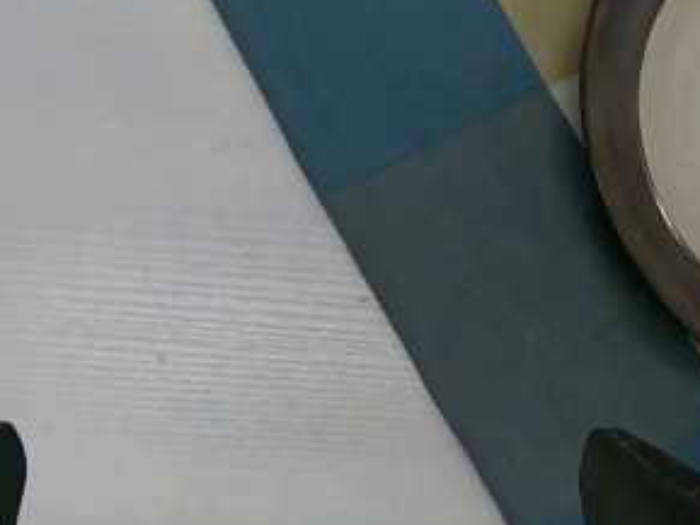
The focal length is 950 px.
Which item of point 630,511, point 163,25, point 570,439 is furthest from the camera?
point 163,25

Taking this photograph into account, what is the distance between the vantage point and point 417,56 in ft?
1.177

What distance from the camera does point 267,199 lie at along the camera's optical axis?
34.5 centimetres

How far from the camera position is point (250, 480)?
1.061 ft

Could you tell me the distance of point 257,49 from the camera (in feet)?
1.163

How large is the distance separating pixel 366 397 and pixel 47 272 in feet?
0.397

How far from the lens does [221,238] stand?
1.117 ft

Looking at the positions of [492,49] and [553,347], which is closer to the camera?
[553,347]

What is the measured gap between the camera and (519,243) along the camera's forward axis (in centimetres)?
34.7

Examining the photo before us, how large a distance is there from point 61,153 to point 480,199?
0.499 ft

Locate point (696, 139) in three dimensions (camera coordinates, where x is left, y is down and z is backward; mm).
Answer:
(-127, -45, -354)

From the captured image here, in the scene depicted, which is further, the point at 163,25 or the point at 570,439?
the point at 163,25

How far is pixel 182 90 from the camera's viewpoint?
351mm

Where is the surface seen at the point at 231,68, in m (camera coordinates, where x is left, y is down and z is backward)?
(0.044, -0.071, -0.354)

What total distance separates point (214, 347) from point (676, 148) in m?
0.183

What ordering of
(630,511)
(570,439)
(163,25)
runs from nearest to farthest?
(630,511)
(570,439)
(163,25)

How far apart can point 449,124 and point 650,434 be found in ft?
0.439

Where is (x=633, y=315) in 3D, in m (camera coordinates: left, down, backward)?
(-0.103, 0.020, -0.345)

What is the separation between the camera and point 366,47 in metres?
0.358

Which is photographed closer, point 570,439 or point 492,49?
point 570,439

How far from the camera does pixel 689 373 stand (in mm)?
342

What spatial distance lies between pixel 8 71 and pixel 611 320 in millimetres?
237

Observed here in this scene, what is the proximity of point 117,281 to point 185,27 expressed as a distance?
0.098 metres
